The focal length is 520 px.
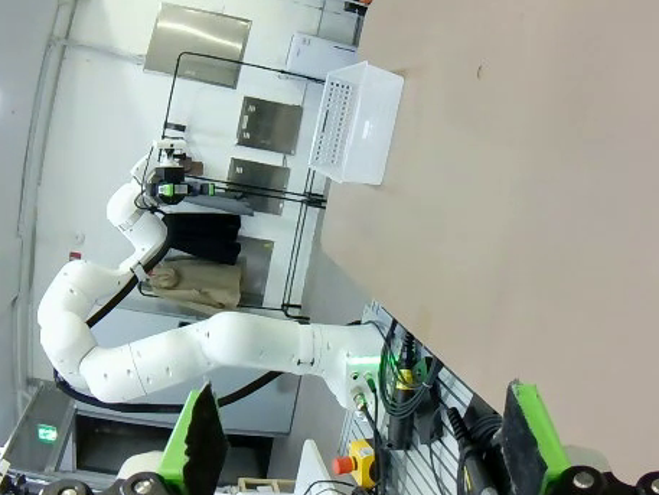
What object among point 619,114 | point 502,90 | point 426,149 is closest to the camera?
point 619,114

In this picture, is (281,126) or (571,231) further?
(281,126)

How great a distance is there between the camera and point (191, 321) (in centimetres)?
405.7

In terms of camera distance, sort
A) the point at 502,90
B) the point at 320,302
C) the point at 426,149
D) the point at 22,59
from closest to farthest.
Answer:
the point at 502,90 → the point at 426,149 → the point at 22,59 → the point at 320,302

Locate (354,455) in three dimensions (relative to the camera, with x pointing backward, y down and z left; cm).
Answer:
(-102.1, 42.7, -4.7)

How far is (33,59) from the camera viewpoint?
116.89 inches

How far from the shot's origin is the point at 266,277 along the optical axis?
4422 mm

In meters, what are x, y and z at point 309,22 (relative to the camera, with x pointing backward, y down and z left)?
(-3.999, -1.828, 0.180)

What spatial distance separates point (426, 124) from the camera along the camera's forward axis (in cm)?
74.7

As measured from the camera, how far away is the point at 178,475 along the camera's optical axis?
10.5 centimetres

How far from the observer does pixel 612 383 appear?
352mm

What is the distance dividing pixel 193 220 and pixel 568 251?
3835 millimetres

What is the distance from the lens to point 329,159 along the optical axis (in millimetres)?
1095

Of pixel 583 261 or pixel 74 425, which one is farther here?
pixel 74 425

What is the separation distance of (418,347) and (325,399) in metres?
2.88

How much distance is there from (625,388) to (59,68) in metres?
4.21

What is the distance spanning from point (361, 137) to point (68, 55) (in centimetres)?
364.2

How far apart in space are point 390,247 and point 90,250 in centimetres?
370.2

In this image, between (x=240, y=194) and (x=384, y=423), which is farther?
(x=240, y=194)

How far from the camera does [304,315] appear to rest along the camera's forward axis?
14.693ft

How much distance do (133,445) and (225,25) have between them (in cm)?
406.8

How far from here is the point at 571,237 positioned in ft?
1.39

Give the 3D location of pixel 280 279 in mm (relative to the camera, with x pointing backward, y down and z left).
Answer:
(-4455, 271, 420)
